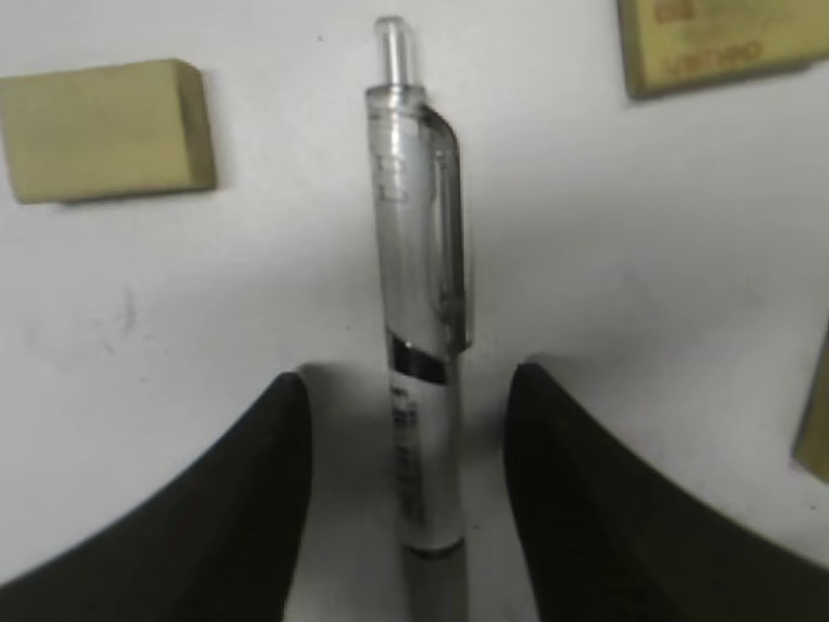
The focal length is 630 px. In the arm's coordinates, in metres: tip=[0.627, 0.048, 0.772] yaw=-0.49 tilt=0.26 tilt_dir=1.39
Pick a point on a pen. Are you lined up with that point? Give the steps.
Pen: pixel (422, 325)
Where the gripper would land: (410, 420)
Gap right in the image: about 0.002 m
Gap up in the image: about 0.020 m
Image right, in the arm's axes = (cos(yaw), sin(yaw)) = (cos(-0.49), sin(-0.49)) = (0.882, -0.471)
Image up, in the arm's axes = (-sin(yaw), cos(yaw)) = (0.471, 0.882)
Move = gap right * image right + gap up * image up = 0.002 * (0.882, -0.471) + 0.020 * (0.471, 0.882) = (0.011, 0.017) m
Goal = tip + move = (0.627, 0.048) + (0.011, 0.017) = (0.638, 0.065) m
Distance to move = sqrt(0.011^2 + 0.017^2) = 0.02025 m
Lined up (within 0.02 m)? 0.02025 >= 0.02, so no
